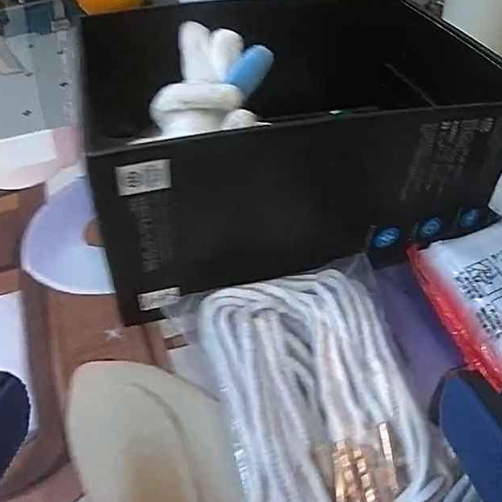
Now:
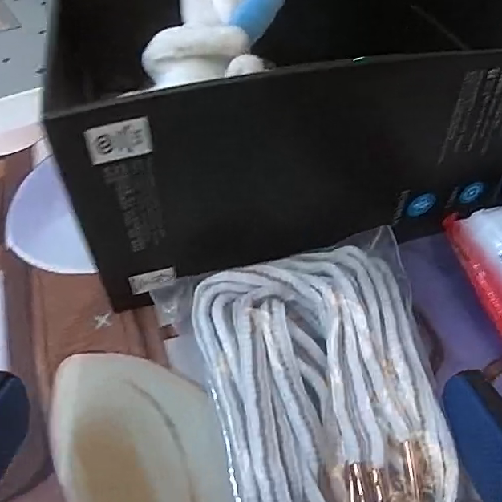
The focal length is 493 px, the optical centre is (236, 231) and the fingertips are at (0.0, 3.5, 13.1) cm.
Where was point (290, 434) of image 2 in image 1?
[286, 417]
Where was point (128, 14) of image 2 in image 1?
[133, 67]
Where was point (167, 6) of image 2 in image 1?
[167, 61]
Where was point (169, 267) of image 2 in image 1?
[174, 286]
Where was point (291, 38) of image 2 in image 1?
[278, 93]
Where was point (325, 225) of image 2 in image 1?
[307, 253]
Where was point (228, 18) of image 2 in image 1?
[224, 76]
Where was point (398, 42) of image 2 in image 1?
[373, 96]
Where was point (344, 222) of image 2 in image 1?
[323, 250]
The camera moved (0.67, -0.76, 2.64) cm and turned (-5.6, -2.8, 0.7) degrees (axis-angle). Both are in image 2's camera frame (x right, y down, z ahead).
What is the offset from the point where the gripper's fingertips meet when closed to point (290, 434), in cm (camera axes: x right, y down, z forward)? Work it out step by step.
Same point in image 1: (286, 417)
Lens distortion: large, but it has little effect on this depth
With the camera's turn undone = (286, 417) rotated by (5.6, 2.8, -0.7) degrees = (310, 364)
Disparity in y = 364 − 434 = -70 px
Pixels from centre = 364 − 231 = 133 px
Depth = (focal length × move down − pixels from centre × move ahead) ÷ disparity = (493 × (-0.76) − 133 × 2.64) ÷ (-70) = (-374.68 − 351.12) ÷ (-70) = -725.8 ÷ (-70) = 10.4 cm
Right of the camera ≈ 1.2 cm
Down from the camera ≈ 4.6 cm
From the fingertips = (right, down, depth) − fingertips = (1.2, 4.6, 10.4) − (0.0, 3.5, 13.1) = (1.2, 1.1, -2.7) cm
Between the fingers? maybe
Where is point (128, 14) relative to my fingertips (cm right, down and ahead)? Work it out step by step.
Same point in image 1: (133, 67)
Lens distortion: too large to triangulate
Estimated depth ≈ 18.9 cm
Right of the camera ≈ -4.5 cm
Down from the camera ≈ -9.1 cm
From the fingertips = (right, down, depth) − fingertips = (-4.5, -9.1, 18.9) − (0.0, 3.5, 13.1) = (-4.5, -12.6, 5.8) cm
Between the fingers? no
